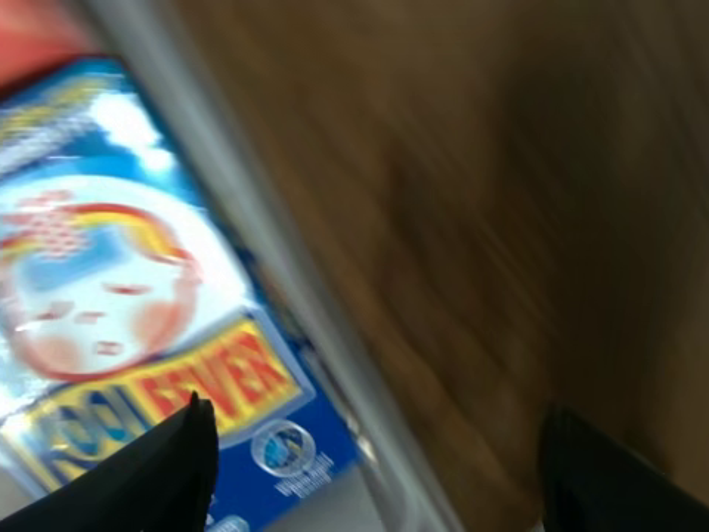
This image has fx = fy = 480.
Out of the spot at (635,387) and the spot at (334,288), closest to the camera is the spot at (334,288).
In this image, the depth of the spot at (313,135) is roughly 20.2 cm.
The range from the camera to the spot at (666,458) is 28.0 cm.
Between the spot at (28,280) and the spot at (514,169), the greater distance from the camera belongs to the spot at (514,169).
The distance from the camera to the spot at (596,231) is 24.3 cm.
